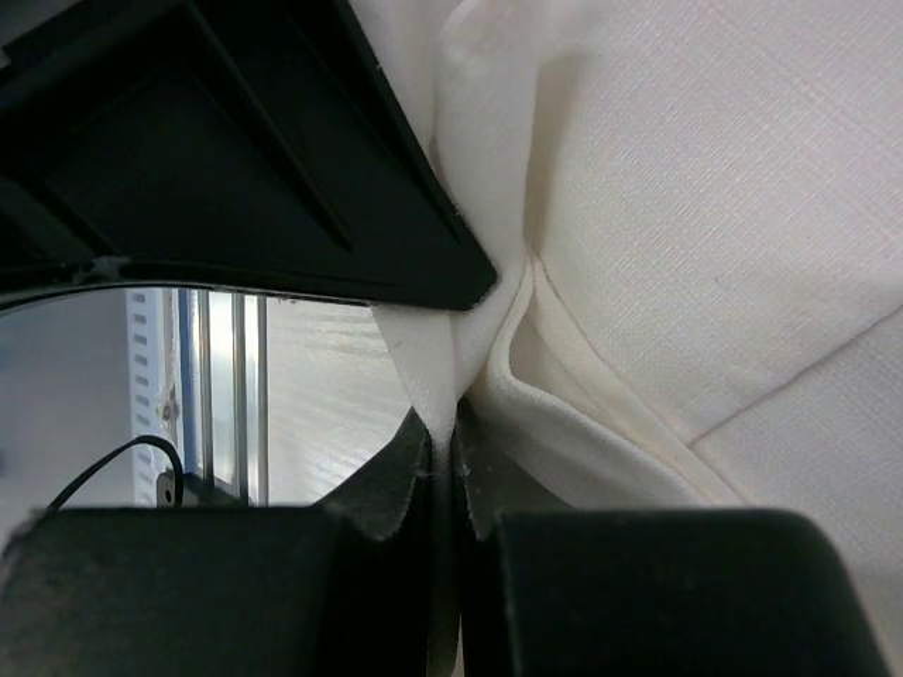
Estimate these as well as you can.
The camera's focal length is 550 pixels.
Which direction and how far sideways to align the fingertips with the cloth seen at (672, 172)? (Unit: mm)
right 48 mm

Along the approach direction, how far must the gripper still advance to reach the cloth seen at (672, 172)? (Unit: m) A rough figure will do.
about 0.02 m

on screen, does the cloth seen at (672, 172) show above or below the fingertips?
above

